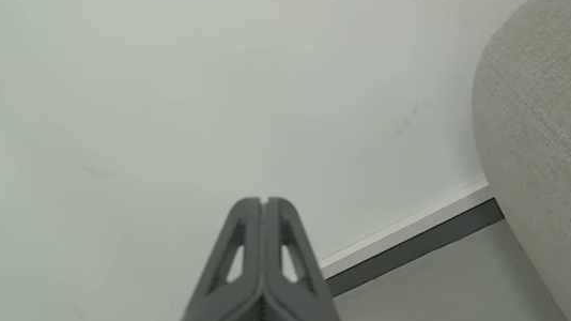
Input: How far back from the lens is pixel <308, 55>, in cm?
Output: 60.0 cm
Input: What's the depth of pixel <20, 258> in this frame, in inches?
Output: 29.1 in
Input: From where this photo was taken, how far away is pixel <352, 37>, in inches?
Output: 23.3 in
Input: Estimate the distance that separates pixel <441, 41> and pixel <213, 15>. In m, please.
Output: 0.257 m
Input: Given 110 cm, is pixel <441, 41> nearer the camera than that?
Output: yes
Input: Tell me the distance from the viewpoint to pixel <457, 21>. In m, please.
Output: 0.588 m
